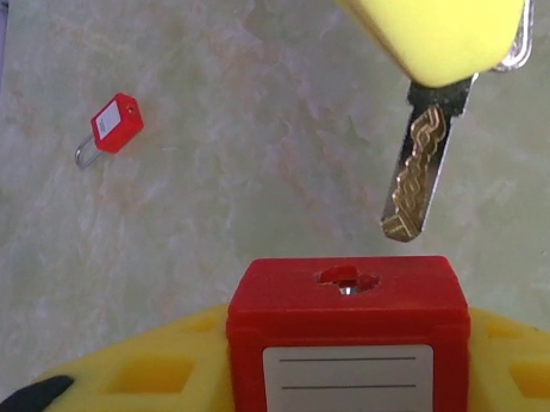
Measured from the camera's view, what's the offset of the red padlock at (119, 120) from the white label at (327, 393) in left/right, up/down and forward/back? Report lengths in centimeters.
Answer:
20.9 left, 7.0 up and 36.4 forward
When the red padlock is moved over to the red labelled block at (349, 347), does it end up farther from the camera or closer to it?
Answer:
closer
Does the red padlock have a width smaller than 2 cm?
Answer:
No.
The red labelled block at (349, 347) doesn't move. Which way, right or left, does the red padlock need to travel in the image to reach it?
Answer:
right
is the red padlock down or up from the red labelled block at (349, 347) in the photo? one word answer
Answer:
up
